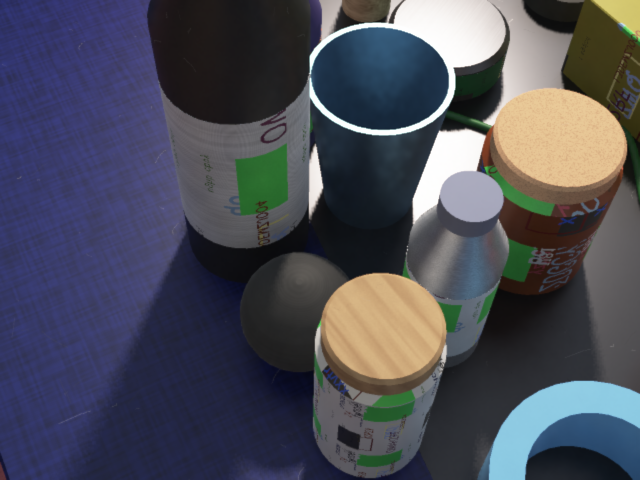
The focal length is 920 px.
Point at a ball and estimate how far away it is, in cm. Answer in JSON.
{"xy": [288, 308], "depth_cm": 48.4}
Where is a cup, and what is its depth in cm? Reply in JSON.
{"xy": [376, 97], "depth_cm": 57.3}
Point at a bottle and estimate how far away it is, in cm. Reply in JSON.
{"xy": [460, 256], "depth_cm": 44.6}
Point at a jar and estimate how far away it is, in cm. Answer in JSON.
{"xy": [552, 183], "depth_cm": 47.3}
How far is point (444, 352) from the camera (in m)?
0.42
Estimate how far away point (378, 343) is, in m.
0.41
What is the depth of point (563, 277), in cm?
54.8
